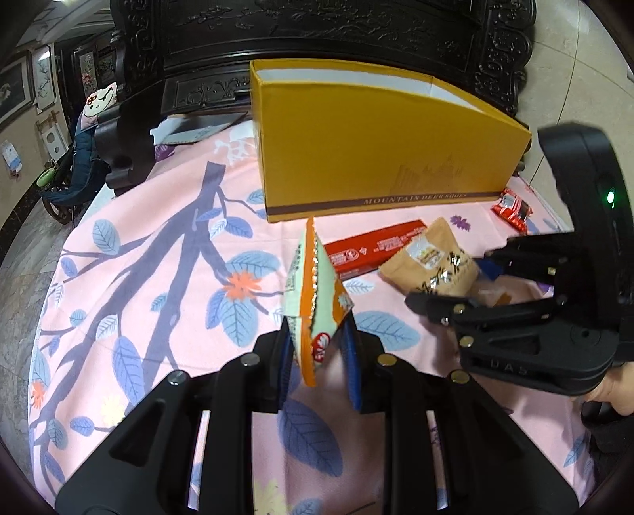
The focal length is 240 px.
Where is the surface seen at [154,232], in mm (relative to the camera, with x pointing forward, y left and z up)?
(188, 149, 18)

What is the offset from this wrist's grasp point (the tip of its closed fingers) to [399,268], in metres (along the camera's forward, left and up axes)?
(0.034, -0.059, 0.023)

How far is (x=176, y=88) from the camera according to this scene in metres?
0.282

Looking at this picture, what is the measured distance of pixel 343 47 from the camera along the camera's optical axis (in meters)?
0.309

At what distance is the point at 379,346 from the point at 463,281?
89mm

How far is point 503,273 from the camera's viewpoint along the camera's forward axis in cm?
13.4

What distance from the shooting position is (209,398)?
0.066 meters

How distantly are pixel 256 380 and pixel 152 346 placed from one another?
0.108 meters

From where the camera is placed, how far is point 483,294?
0.145 meters

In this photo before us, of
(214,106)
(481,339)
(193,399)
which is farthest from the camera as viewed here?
(214,106)

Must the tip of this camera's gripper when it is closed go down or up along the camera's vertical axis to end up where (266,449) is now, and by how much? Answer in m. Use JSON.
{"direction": "down", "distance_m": 0.072}

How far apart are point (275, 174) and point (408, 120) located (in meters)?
0.110

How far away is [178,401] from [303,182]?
0.165 meters

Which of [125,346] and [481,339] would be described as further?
[125,346]

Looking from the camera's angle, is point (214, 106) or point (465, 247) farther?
point (214, 106)

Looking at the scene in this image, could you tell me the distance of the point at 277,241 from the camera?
19.6 centimetres

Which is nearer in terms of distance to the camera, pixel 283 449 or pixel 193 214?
pixel 283 449

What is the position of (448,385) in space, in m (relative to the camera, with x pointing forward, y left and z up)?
(0.061, -0.042, -0.043)

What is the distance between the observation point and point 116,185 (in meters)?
0.213

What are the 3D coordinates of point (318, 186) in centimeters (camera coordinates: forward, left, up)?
(18.9, -0.2, 5.2)

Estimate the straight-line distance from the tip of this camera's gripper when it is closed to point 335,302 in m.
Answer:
0.044

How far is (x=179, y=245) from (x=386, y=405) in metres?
0.194

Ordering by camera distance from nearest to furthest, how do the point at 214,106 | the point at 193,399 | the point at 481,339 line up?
the point at 193,399 < the point at 481,339 < the point at 214,106

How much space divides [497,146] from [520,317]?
209 mm

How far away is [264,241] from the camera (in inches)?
7.71

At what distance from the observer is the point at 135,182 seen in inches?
8.99

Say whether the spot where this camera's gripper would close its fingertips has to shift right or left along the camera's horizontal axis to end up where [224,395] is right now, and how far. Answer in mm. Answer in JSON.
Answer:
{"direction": "left", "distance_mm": 27}
